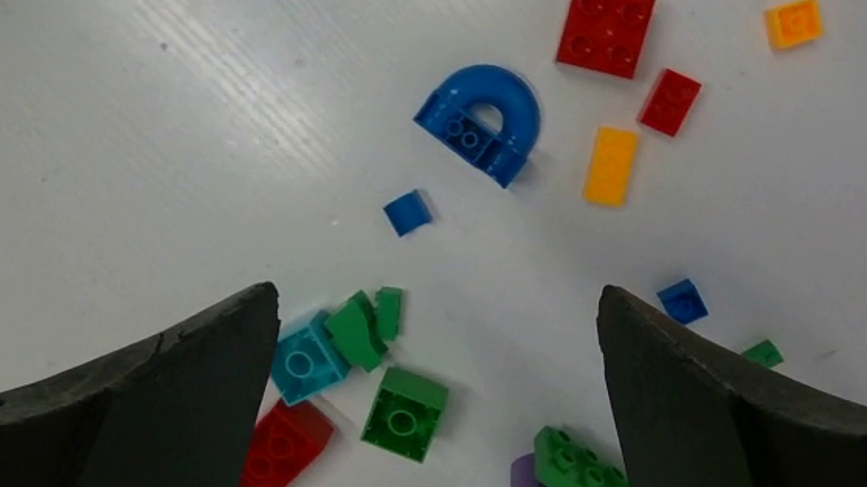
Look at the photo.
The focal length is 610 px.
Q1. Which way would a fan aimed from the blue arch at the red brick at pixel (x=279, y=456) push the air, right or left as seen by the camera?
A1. left

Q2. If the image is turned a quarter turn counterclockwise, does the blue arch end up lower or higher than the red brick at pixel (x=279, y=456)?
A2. higher

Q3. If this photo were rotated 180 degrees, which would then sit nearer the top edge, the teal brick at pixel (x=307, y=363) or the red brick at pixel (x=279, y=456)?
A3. the red brick

